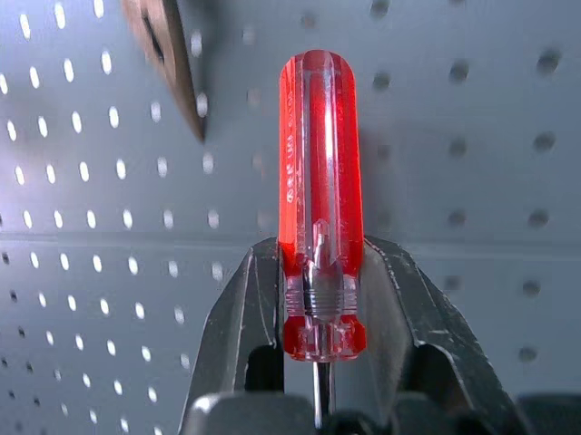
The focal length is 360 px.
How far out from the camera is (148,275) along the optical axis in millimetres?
174

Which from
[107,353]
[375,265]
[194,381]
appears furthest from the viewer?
[107,353]

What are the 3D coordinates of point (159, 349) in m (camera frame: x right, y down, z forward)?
(-0.066, 0.066, 0.178)

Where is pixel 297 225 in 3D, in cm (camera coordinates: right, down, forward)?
(0.2, 0.2, 9.4)

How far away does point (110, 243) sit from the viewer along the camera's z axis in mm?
176

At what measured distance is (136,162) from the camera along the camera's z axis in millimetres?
166

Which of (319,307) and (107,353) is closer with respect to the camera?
(319,307)

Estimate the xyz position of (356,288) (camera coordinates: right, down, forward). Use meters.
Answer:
(0.018, 0.019, 0.096)

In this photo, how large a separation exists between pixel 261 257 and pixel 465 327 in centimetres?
4.5

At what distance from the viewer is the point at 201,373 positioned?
0.201ft

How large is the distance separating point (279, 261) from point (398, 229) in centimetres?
8.6

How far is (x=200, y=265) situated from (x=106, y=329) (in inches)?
2.59

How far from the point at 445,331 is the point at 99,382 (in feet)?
0.640

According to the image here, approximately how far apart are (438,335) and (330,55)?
3.13 inches

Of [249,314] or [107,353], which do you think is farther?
[107,353]

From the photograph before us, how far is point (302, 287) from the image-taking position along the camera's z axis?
9.1 centimetres

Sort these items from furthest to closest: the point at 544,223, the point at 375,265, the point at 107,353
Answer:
the point at 107,353
the point at 544,223
the point at 375,265

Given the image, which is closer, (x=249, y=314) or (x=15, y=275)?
(x=249, y=314)

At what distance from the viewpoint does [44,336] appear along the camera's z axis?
196mm

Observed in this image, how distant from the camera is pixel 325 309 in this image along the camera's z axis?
3.53 inches

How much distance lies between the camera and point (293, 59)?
0.104 m

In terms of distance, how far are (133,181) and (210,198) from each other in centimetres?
3.9

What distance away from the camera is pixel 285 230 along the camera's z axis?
0.314 feet
